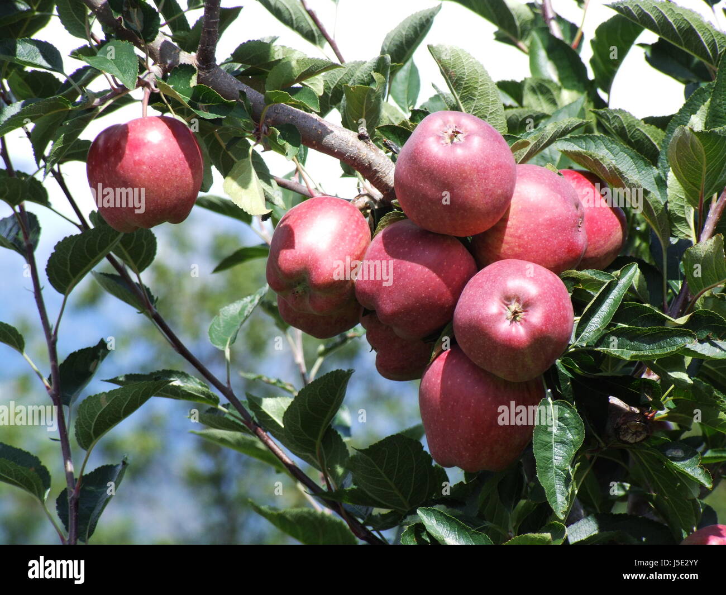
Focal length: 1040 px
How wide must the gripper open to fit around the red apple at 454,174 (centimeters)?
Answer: Something like 7.6 centimeters.
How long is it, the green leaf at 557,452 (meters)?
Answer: Looks like 0.067 meters.
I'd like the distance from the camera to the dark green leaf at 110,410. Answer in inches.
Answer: Somewhere near 28.3 inches.
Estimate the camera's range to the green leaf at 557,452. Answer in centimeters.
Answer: Maybe 59.6 centimeters.
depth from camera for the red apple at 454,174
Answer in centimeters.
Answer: Roughly 62.5 centimeters from the viewpoint.
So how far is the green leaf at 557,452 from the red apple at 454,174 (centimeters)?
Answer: It's about 17.5 centimeters.
